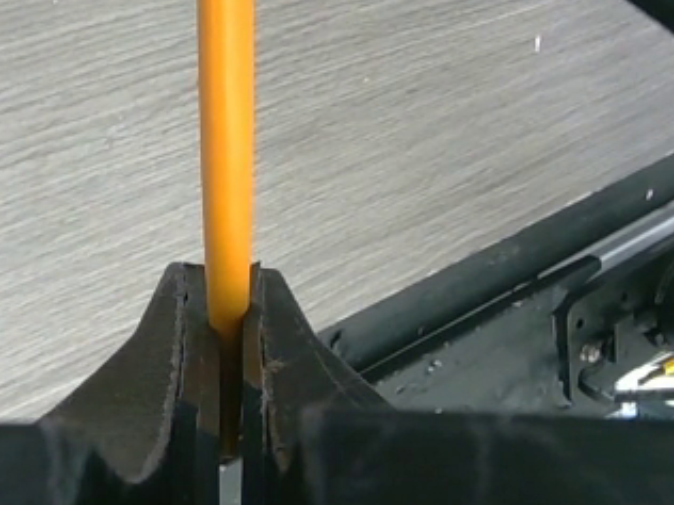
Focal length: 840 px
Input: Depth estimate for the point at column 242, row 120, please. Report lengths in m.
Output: About 0.096 metres.
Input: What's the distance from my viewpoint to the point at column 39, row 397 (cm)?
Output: About 31.4 centimetres.
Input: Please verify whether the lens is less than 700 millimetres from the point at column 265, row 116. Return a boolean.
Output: True
